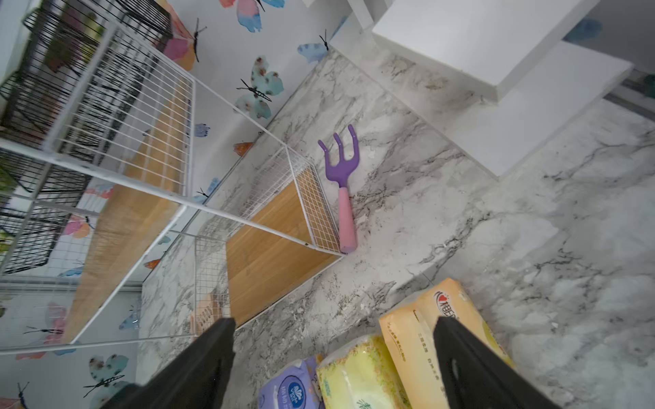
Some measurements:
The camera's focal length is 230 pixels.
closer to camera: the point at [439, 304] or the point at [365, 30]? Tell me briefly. Closer: the point at [439, 304]
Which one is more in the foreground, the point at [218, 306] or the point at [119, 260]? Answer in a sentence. I'd say the point at [119, 260].
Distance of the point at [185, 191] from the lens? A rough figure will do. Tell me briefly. 19 centimetres or so.
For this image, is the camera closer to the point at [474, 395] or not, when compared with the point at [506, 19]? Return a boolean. True
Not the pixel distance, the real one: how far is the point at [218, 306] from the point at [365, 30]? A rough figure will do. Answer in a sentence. It's about 64 centimetres.
